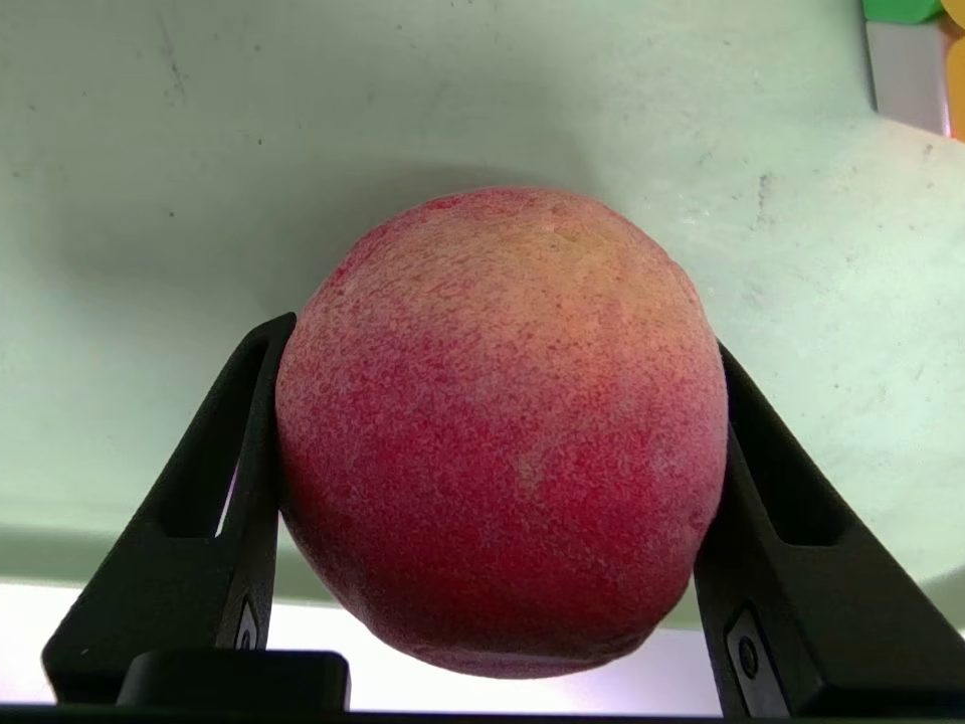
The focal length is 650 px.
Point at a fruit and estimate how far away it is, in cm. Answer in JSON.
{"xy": [502, 393], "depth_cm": 8.1}
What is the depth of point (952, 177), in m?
0.12
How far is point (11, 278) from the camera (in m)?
0.14
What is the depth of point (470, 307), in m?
0.08
